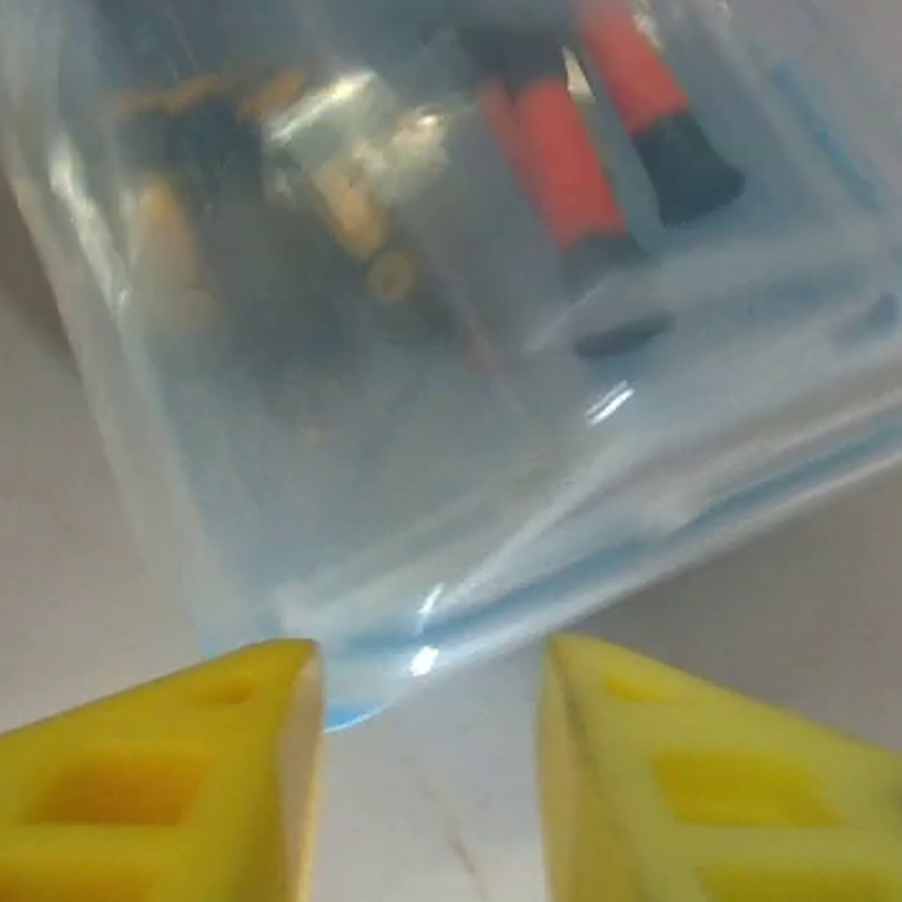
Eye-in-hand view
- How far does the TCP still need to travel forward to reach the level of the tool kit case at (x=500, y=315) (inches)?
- 7.0 in forward.
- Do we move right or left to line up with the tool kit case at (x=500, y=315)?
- Right, I think.
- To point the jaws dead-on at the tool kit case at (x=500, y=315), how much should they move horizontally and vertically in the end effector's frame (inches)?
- Move 0.8 in right and 1.7 in down.
